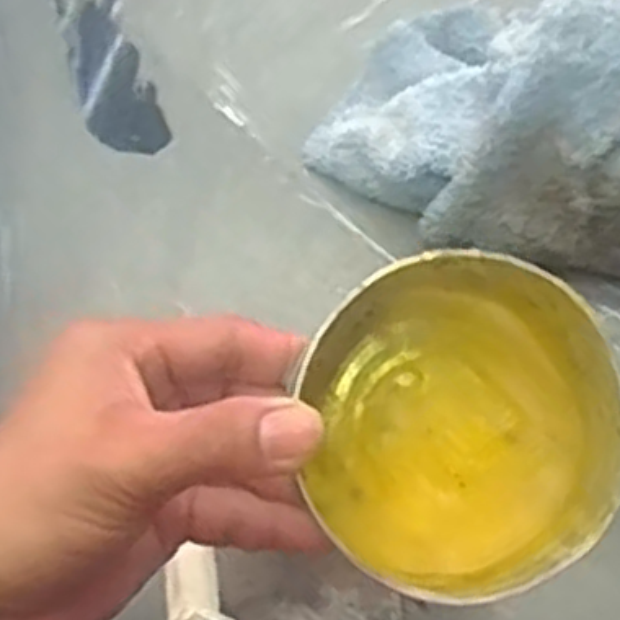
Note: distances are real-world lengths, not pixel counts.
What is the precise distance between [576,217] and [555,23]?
75mm

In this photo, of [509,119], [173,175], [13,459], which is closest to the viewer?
[13,459]

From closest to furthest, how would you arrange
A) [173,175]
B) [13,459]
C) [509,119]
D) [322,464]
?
[13,459]
[322,464]
[509,119]
[173,175]

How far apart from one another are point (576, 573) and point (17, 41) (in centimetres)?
38.3

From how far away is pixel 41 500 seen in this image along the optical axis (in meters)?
0.31

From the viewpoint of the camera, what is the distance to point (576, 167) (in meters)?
0.42

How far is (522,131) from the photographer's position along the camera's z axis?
0.42 m

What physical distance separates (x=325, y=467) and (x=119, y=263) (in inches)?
7.77

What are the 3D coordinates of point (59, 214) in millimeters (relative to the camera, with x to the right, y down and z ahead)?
(-120, -45, 536)

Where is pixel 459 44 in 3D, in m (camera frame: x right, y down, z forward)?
(0.069, -0.122, 0.503)

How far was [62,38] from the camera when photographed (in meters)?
0.56

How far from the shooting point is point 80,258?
0.52 metres

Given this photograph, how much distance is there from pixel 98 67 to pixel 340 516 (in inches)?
11.34

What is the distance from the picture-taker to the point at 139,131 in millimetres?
533

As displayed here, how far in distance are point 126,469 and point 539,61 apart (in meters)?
0.23

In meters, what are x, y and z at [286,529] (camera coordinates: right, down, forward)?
(-0.008, 0.074, 0.362)

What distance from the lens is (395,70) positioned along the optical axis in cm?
51.1

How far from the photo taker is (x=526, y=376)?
35.9 centimetres

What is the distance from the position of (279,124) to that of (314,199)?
4.3 cm

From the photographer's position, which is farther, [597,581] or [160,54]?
[160,54]

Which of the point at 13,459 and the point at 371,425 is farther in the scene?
the point at 371,425

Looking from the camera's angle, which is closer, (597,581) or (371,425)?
(371,425)

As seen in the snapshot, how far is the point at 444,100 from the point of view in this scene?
455mm
